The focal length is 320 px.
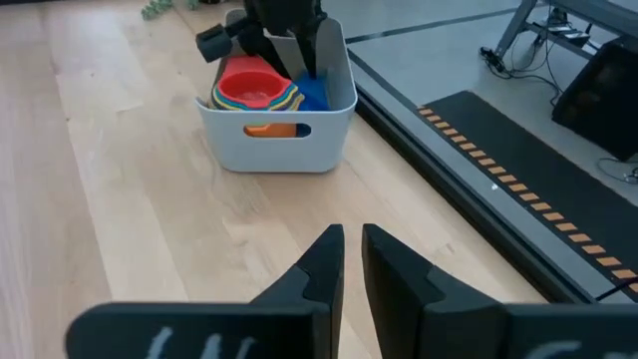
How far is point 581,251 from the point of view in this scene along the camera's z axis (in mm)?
1305

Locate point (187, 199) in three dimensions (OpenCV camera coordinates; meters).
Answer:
(-0.120, 0.017, 0.294)

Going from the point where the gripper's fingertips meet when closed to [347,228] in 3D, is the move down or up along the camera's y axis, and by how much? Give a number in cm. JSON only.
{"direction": "down", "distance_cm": 2.4}

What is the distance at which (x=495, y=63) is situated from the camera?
2227 millimetres

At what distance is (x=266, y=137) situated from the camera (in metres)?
0.289

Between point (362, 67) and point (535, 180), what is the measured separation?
3.837 ft

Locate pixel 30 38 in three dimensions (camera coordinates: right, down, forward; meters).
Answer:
(-0.382, -0.189, 0.423)

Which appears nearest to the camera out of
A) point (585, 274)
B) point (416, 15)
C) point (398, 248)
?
point (398, 248)

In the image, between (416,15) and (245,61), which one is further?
(416,15)

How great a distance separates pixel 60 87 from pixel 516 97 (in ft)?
7.547

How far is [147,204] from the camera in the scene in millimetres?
285

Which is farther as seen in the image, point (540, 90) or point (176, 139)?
point (540, 90)

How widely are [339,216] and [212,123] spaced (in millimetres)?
139

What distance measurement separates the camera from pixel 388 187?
0.332 metres

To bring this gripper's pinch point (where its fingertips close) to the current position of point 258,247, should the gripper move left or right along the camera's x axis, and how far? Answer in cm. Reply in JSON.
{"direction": "left", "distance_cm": 6.2}

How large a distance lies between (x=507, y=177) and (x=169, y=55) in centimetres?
157.3

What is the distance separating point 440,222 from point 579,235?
1.450 m

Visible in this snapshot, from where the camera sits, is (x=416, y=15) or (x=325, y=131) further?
(x=416, y=15)

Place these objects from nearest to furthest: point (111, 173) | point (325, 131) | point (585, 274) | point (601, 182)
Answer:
point (325, 131), point (111, 173), point (585, 274), point (601, 182)

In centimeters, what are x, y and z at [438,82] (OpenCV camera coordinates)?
(74.6, -62.7, 202.9)

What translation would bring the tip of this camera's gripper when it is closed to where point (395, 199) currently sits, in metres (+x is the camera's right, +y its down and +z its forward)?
(0.065, 0.000, 0.214)

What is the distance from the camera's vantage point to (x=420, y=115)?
178.5 cm

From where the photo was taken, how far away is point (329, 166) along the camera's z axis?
31.8 cm

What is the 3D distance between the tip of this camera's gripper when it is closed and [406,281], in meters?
0.043

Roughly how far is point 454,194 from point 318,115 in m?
0.159

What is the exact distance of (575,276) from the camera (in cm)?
122.9

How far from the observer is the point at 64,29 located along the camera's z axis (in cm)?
44.7
